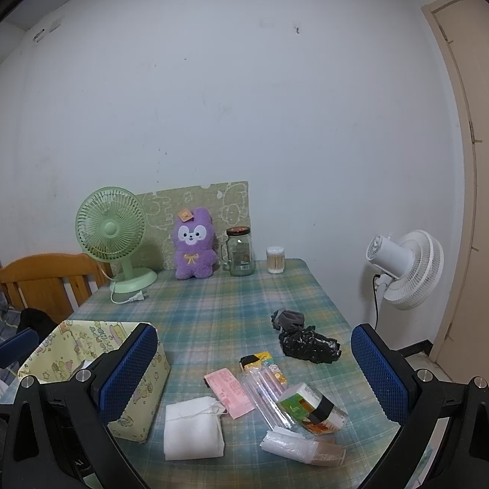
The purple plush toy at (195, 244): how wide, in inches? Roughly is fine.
I'd say 5 inches.
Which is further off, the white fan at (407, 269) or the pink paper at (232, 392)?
I'd go with the white fan.
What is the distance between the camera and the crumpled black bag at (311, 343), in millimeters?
Approximately 345 millimeters.
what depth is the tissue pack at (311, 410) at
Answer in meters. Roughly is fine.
0.20 meters.
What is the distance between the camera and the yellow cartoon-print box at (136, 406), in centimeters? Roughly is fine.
It's 21 centimeters away.
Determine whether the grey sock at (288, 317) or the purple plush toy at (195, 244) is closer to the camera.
The grey sock, it seems.
